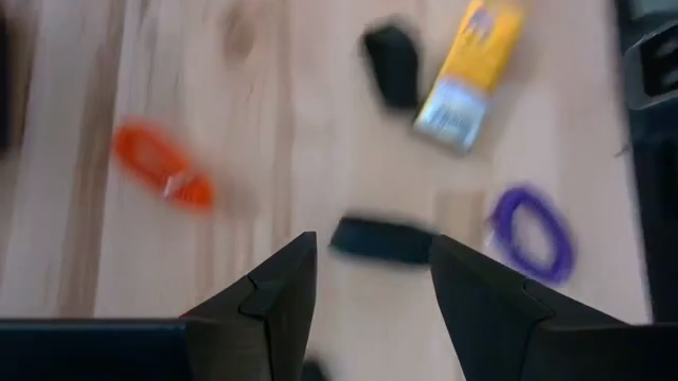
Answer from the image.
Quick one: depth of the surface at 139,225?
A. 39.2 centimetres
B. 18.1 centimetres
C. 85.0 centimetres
B.
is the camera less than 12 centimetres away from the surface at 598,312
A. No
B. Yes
B.
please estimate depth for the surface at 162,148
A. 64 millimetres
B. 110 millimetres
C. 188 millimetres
C.
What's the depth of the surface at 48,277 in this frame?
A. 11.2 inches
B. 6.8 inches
B.
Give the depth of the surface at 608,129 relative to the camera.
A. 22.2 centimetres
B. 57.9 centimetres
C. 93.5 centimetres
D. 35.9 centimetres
A.
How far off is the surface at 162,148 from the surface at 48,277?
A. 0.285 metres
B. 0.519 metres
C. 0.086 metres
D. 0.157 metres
C.
